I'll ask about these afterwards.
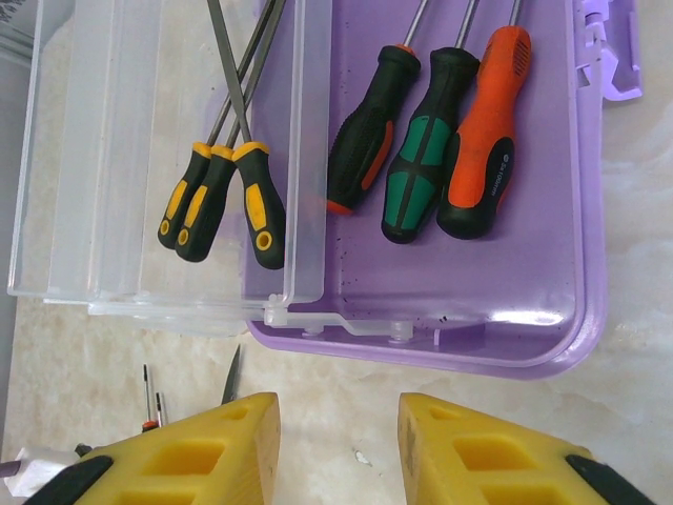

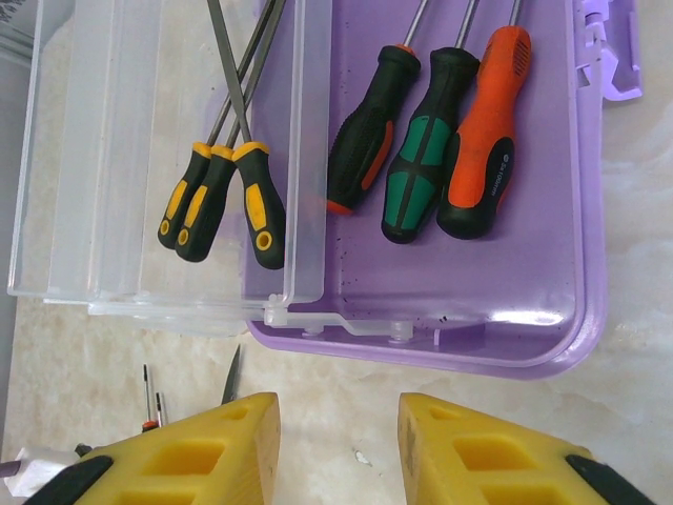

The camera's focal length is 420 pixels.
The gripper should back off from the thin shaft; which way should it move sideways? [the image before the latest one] Right.
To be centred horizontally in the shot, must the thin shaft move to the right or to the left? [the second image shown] Right.
